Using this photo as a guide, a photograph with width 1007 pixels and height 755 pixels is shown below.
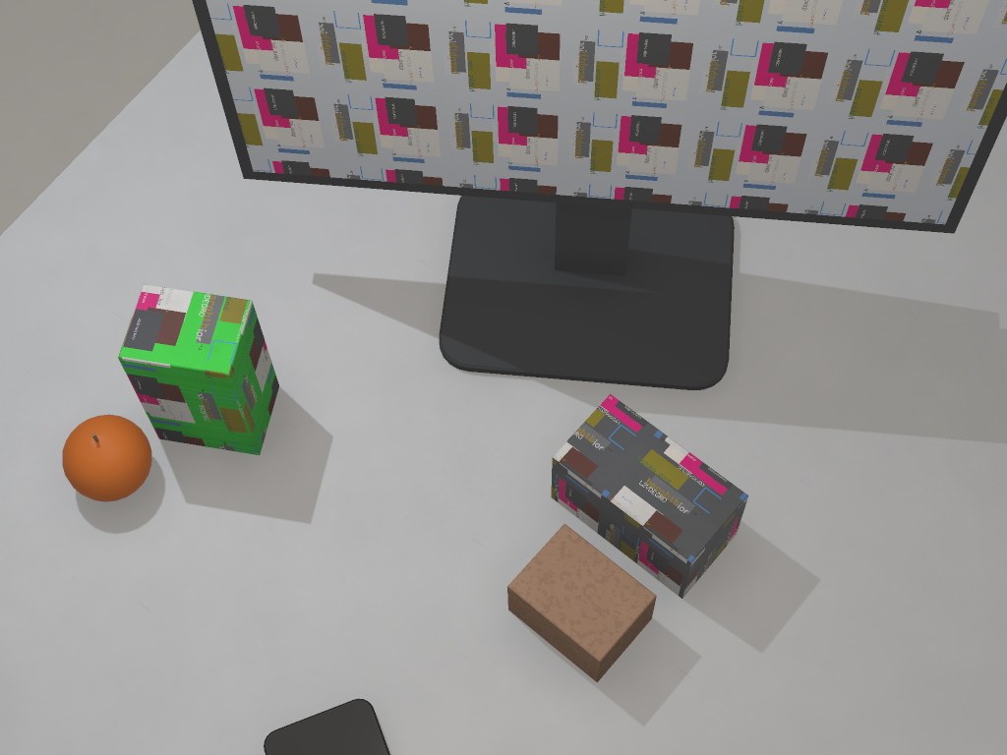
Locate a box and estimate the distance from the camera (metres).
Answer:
(646,494), 1.031 metres

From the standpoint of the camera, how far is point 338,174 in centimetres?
108.4

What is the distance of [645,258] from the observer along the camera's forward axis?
119.1cm

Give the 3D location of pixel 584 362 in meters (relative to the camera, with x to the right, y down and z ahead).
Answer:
(0.061, -0.011, 1.149)

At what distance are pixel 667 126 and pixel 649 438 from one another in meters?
0.213

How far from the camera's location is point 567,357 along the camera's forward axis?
115.1cm

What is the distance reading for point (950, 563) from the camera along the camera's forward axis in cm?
108.1

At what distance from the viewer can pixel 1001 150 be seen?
124.4cm

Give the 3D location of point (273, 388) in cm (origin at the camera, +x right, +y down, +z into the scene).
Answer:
(-17.1, 0.8, 113.9)

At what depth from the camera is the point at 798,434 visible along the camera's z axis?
1130 mm

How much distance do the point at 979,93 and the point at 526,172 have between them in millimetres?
303

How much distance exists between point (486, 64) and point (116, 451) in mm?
377

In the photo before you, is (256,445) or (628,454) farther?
(256,445)

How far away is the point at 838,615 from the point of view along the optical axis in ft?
3.492

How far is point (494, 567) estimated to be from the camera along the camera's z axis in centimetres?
108.5

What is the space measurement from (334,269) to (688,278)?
0.908ft

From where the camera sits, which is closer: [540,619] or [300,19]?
[300,19]

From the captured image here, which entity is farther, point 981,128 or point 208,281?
point 208,281
